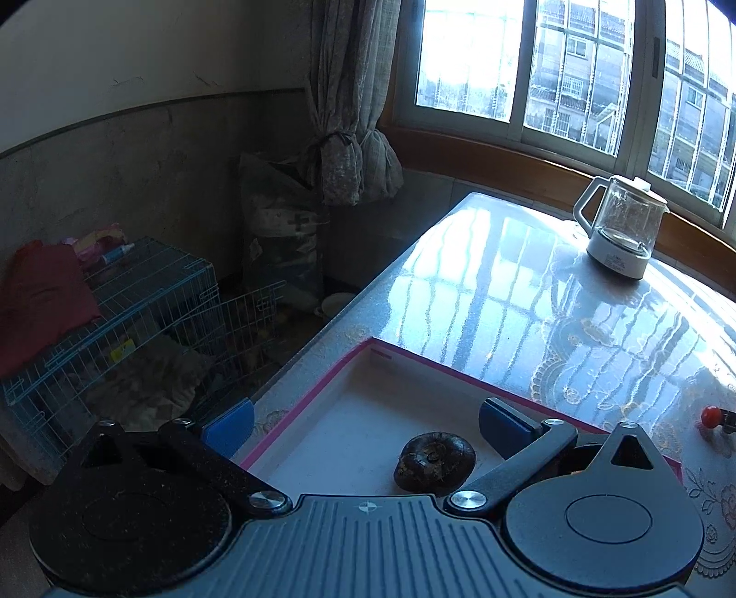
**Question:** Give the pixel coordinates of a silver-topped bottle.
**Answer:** I don't see any silver-topped bottle in this image.

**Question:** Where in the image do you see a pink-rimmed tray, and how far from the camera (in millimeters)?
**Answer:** (294, 415), 210 millimeters

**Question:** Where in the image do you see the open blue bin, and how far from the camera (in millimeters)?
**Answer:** I can't spot any open blue bin.

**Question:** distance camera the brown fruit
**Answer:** The camera is 185 millimeters from the brown fruit.

